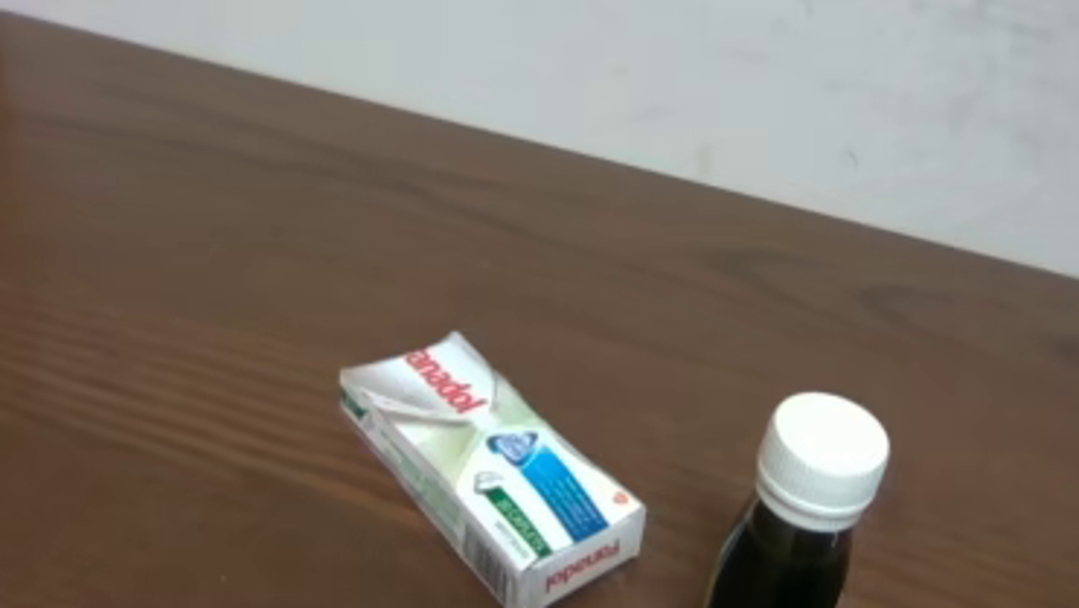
is the smooth white Panadol packet thinner than 27 millimeters across
Answer: Nope
Give me the depth of the smooth white Panadol packet. Measure in millimetres. No need to be exact.
Answer: I'd say 295 millimeters.
